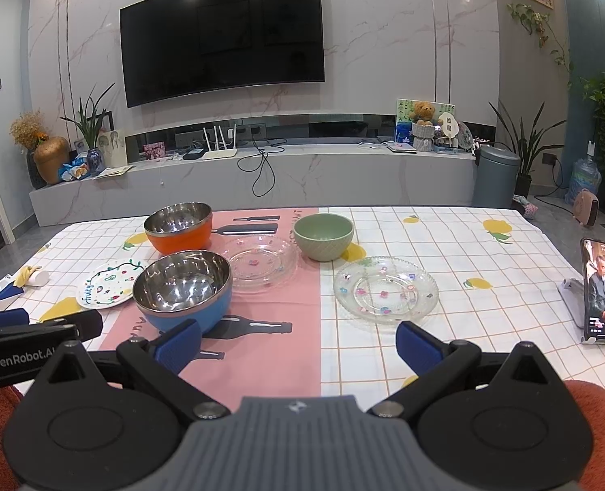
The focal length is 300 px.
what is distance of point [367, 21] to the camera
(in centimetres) I'd say 139.8 cm.
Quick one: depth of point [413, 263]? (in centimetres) It's about 48.5 cm away.
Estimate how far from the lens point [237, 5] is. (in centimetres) Depth: 126.7 cm.
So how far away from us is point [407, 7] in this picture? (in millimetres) Estimated at 1328 mm.
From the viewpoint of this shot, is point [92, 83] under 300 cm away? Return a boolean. true
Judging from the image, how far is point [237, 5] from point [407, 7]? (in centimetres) I'd say 99.7 cm.
